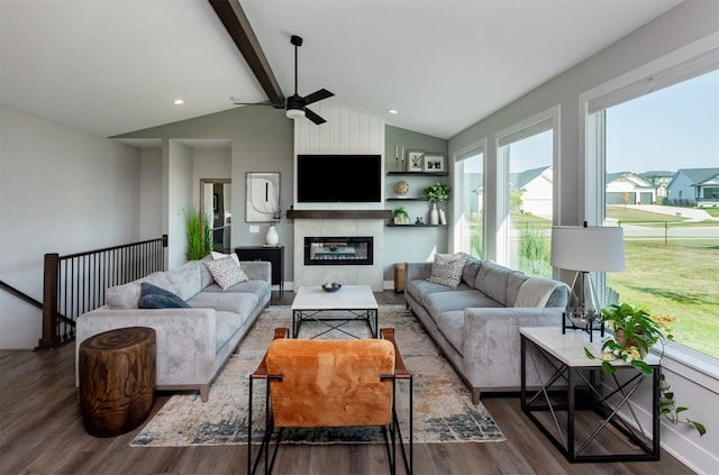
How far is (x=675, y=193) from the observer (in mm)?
2361

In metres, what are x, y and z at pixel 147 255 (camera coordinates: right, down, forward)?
(-3.70, 0.31, 6.40)

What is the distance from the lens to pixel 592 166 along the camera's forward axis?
2.98 meters

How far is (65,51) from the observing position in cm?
356

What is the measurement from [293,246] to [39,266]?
11.7 ft

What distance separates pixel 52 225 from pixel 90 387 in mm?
4062

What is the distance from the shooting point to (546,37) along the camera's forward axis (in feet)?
9.32

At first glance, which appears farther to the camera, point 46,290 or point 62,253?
point 62,253

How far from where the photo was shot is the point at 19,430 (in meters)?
2.32

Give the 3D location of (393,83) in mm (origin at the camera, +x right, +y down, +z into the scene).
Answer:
(434, -1947, 4637)

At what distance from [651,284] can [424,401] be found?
1767mm

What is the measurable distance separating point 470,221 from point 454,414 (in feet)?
12.8

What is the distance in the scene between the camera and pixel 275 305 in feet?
18.1

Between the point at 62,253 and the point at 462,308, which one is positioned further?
the point at 62,253

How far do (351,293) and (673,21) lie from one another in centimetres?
349

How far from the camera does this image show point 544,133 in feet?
12.4

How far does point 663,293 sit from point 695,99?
4.00ft

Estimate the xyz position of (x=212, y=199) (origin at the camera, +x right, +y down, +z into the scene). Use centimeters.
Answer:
(-304, -79, 760)

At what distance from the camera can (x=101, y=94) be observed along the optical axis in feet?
15.2

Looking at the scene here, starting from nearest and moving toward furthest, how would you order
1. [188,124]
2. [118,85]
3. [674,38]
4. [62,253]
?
[674,38]
[118,85]
[62,253]
[188,124]

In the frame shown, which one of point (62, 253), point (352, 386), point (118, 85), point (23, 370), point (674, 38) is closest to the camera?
point (352, 386)

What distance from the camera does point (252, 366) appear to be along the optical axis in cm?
329

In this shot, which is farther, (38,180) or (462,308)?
(38,180)
